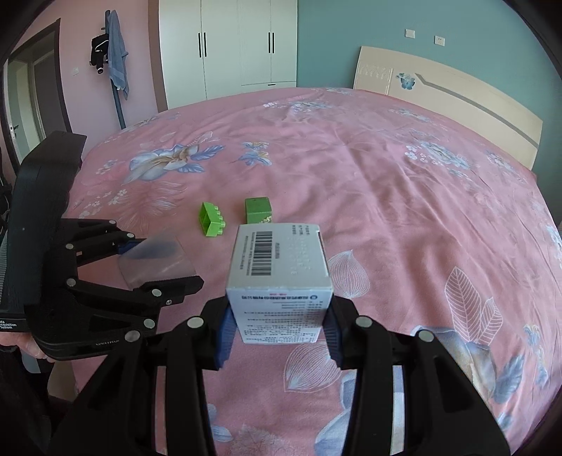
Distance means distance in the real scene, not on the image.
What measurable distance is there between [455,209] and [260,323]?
1.275 ft

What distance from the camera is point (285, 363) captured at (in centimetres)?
14.2

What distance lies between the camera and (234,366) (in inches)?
5.49

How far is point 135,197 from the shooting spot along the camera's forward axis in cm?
30.0

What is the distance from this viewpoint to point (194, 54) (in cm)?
135.7

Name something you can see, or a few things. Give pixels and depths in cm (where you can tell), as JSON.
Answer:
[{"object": "white cardboard box", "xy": [279, 267], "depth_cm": 8.8}, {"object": "clear cup", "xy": [155, 260]}]

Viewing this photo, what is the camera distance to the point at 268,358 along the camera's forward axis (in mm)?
145

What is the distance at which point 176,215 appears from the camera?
0.276 m

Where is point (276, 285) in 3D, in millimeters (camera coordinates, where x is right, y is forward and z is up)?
(-1, 80, -21)

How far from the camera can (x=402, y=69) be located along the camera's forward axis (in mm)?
1215

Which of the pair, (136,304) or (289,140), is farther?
(289,140)

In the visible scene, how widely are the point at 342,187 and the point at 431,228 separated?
0.153 metres

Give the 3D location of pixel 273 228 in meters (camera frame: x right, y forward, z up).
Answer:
(-0.003, 0.108, 0.001)

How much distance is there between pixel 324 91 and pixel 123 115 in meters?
1.877

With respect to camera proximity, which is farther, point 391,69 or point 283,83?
point 283,83

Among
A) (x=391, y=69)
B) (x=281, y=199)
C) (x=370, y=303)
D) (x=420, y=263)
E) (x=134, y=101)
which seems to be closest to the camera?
(x=370, y=303)

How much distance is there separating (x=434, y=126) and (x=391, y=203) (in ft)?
3.336

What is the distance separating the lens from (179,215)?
27.6 cm
